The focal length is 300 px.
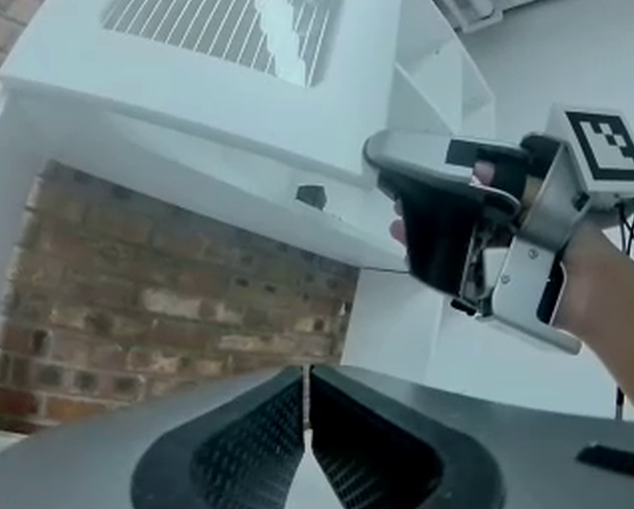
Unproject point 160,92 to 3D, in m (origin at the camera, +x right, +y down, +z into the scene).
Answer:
(-0.108, -0.109, 0.173)

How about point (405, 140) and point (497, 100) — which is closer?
point (405, 140)

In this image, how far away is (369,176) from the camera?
0.680 ft

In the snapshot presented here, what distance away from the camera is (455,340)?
31.57 inches

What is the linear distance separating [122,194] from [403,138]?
19.11 inches

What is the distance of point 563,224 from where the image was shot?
0.138 metres

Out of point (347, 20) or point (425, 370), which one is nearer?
point (347, 20)

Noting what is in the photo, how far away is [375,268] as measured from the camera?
28.19 inches

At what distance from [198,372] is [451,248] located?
56.9 centimetres

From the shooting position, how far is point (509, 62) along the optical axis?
114.7 centimetres

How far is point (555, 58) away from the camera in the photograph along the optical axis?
98.8 centimetres

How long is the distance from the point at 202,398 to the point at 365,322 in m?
0.671

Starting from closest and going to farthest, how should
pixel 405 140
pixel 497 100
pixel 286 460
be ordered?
pixel 286 460, pixel 405 140, pixel 497 100

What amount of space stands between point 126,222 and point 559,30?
184.8 cm

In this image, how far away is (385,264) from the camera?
618 millimetres

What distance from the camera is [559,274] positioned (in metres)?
0.156

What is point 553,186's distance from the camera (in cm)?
13.9

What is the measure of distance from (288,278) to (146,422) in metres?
0.663

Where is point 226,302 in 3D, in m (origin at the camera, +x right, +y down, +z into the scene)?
(-0.191, 0.104, 0.621)

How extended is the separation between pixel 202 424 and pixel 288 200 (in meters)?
0.287

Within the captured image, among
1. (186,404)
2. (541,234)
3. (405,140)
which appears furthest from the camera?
(405,140)

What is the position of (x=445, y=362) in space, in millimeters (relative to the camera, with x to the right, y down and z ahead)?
(359, 307, 801)

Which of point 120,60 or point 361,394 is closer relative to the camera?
point 361,394
